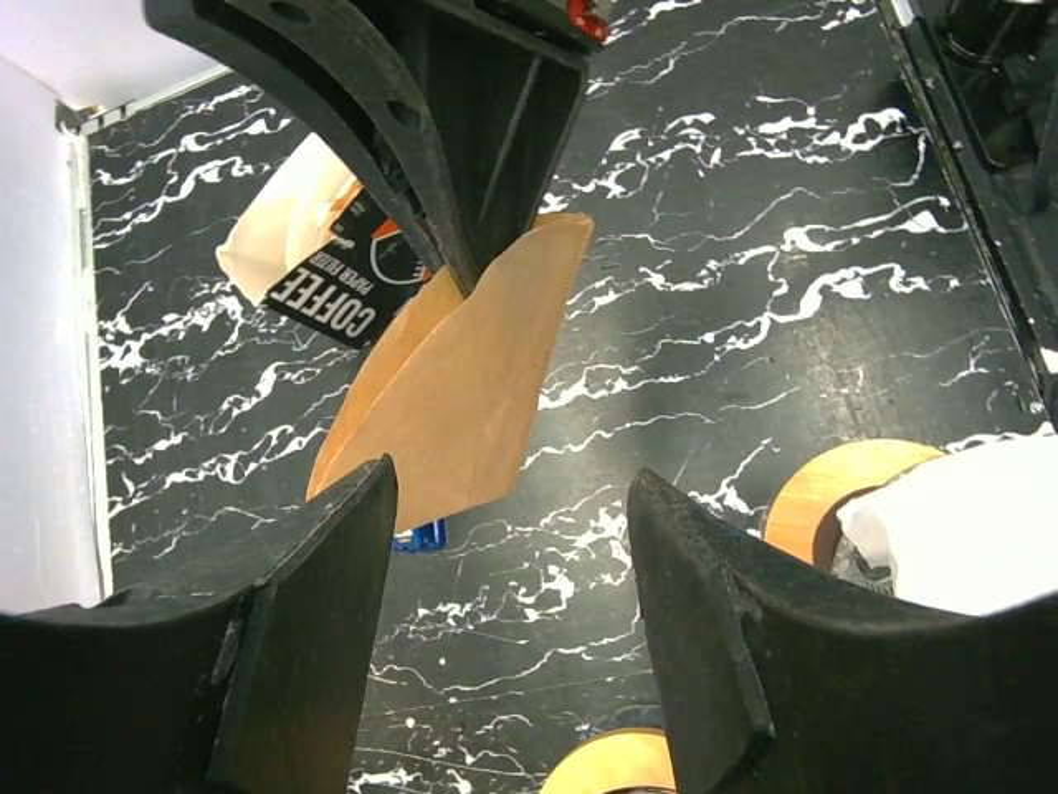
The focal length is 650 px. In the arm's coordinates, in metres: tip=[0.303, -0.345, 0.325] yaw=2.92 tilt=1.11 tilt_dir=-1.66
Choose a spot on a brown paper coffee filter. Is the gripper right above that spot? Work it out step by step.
Brown paper coffee filter: pixel (442, 397)
Spot straight below the gripper: (631, 525)
Gap right in the image ≈ -0.030 m
Gap up in the image ≈ 0.029 m
Image right, in the arm's axes = (cos(yaw), sin(yaw)) = (cos(2.92), sin(2.92)) = (-0.976, 0.220)
Image up, in the arm's axes = (-sin(yaw), cos(yaw)) = (-0.220, -0.976)
Move = gap right * image right + gap up * image up = -0.030 * (-0.976, 0.220) + 0.029 * (-0.220, -0.976) = (0.023, -0.035) m
Goal = tip + move = (0.303, -0.345) + (0.023, -0.035) = (0.326, -0.380) m
Distance to move = sqrt(0.023^2 + (-0.035)^2) = 0.042 m
Lined up (within 0.02 m)? 0.042 >= 0.02, so no
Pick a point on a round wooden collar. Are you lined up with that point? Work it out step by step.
Round wooden collar: pixel (802, 528)
Spot straight below the gripper: (631, 525)
Gap right in the image ≈ 0.087 m
Gap up in the image ≈ -0.007 m
Image right, in the arm's axes = (cos(yaw), sin(yaw)) = (cos(2.92), sin(2.92)) = (-0.976, 0.220)
Image up, in the arm's axes = (-sin(yaw), cos(yaw)) = (-0.220, -0.976)
Move = gap right * image right + gap up * image up = 0.087 * (-0.976, 0.220) + (-0.007) * (-0.220, -0.976) = (-0.083, 0.026) m
Goal = tip + move = (0.303, -0.345) + (-0.083, 0.026) = (0.220, -0.319) m
Distance to move = sqrt((-0.083)^2 + 0.026^2) = 0.087 m
Lined up (within 0.02 m)? 0.087 >= 0.02, so no
